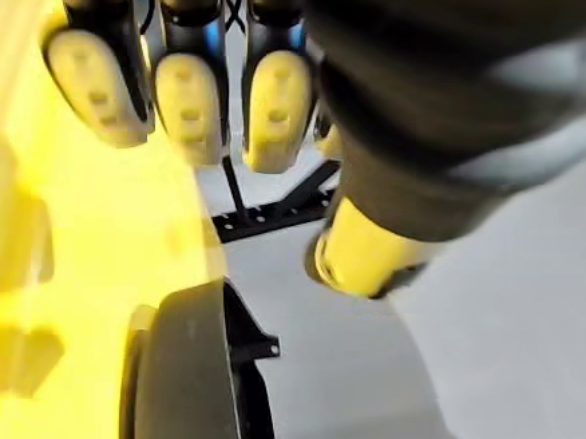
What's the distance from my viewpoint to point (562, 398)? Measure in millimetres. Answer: 691 millimetres
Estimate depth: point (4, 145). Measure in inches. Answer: 4.9 inches
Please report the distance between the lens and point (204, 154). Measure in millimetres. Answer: 119 millimetres
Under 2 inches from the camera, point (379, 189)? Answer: no
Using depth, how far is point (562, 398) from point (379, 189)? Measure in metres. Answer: 0.797 metres
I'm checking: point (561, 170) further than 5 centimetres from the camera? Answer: yes
